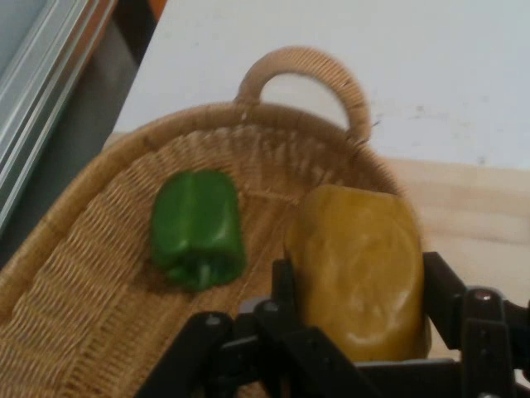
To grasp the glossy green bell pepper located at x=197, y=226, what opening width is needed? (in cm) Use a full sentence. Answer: To fit around the glossy green bell pepper located at x=197, y=226, the fingers should spread 6.3 centimetres.
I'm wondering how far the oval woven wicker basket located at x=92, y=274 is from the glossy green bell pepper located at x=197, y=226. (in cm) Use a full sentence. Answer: The straight-line distance between the glossy green bell pepper located at x=197, y=226 and the oval woven wicker basket located at x=92, y=274 is 9.8 centimetres.
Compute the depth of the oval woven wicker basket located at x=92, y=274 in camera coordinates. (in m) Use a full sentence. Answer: The oval woven wicker basket located at x=92, y=274 has a depth from the camera of 0.380 metres.
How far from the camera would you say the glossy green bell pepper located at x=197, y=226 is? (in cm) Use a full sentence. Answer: The camera is separated from the glossy green bell pepper located at x=197, y=226 by 34.5 centimetres.
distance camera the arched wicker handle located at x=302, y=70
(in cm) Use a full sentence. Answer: The range from the camera to the arched wicker handle located at x=302, y=70 is 34.8 centimetres.
